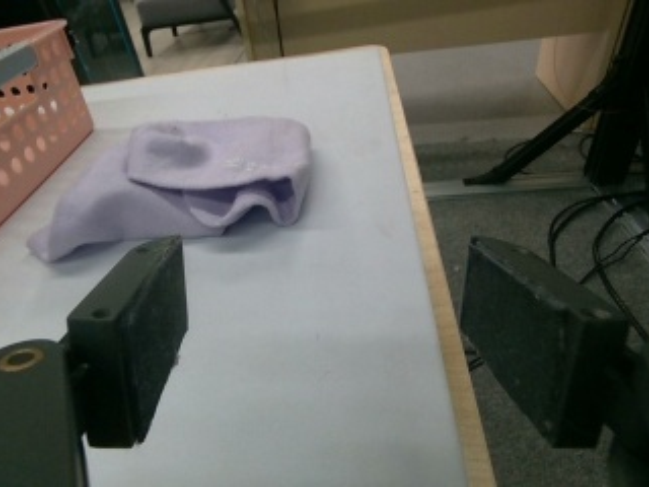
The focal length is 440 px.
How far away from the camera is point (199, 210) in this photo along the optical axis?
210 millimetres

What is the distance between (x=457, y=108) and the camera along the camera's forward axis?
1811 millimetres

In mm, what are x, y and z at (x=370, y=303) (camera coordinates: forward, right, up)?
(174, 17, -23)

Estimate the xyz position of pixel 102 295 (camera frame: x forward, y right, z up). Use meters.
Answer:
(0.073, -0.038, -0.009)

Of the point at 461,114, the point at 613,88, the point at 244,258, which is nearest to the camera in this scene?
the point at 244,258

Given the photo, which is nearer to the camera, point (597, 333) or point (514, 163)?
point (597, 333)

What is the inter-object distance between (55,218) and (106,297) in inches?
6.28

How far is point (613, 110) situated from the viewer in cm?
116.6

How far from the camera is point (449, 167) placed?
58.18 inches

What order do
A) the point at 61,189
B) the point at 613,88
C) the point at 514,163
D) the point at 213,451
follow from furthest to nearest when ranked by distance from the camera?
the point at 514,163 > the point at 613,88 > the point at 61,189 > the point at 213,451

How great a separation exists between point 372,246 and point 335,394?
0.08 m

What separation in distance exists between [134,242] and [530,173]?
1.38 meters

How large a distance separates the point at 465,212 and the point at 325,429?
1240 mm

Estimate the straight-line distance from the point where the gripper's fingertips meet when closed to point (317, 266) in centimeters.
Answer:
8.2

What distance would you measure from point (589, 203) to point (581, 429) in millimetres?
1345

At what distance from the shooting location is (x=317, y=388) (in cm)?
14.8

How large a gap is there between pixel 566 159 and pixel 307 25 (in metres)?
0.91

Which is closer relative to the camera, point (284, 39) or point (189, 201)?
point (189, 201)

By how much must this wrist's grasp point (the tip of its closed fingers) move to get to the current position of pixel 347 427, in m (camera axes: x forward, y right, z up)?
(0.024, 0.007, -0.048)

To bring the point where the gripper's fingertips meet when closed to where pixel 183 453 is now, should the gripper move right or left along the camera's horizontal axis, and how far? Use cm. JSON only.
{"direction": "left", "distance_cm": 4.4}

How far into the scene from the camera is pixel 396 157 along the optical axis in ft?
0.85

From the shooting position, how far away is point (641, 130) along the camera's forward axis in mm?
1134

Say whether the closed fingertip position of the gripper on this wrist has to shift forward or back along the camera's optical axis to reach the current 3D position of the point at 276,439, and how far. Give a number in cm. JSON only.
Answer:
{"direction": "forward", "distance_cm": 2.3}

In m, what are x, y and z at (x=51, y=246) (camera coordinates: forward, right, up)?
(0.203, -0.132, -0.001)

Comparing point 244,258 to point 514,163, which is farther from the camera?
point 514,163

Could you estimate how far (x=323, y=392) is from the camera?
146 millimetres

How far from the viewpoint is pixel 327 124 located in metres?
0.30
